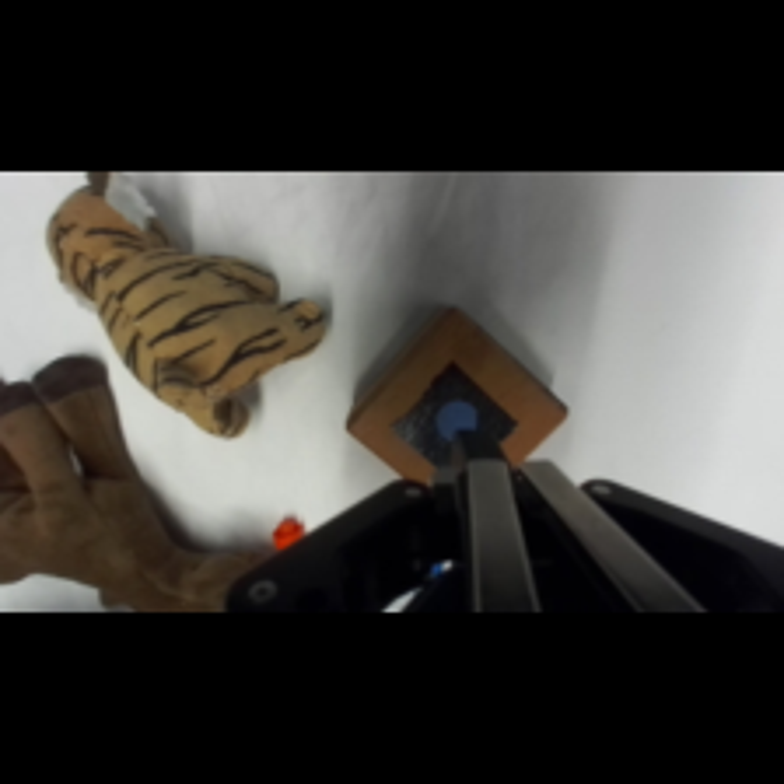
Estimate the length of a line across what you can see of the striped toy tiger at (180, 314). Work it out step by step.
Actual size ≈ 12.1 cm
Edge pixels: (47, 230), (269, 371)
Size in pixels = √((269 - 47)² + (371 - 230)²) = 263 px
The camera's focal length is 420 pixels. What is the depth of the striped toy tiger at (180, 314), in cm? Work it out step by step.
Depth = focal length × actual size / size in pixels = 420 × 12.1 / 263 = 19.3 cm
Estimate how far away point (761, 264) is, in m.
0.24
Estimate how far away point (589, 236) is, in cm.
24.1
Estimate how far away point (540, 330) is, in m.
0.25
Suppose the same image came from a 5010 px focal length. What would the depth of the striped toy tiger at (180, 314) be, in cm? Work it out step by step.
Depth = focal length × actual size / size in pixels = 5010 × 12.1 / 263 = 230.5 cm
